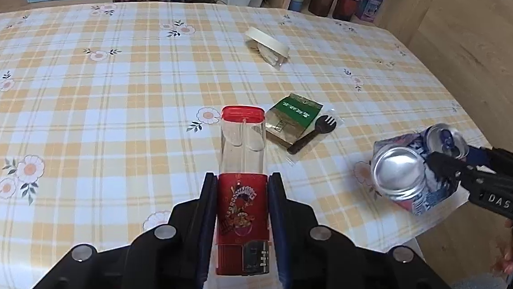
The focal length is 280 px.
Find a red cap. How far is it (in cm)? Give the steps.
Position in the image: (231, 113)
Edges: (221, 113), (264, 115)
Size in pixels = √((264 - 221)² + (115 - 113)²) = 43 px
Real size ≈ 2.1 cm
Depth = focal length · real size / size in pixels = 280 · 2.1 / 43 = 13.7 cm
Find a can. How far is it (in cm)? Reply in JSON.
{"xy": [442, 137], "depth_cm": 23.4}
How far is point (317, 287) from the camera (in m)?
0.06
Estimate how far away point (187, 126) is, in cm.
34.5
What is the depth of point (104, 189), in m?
0.26
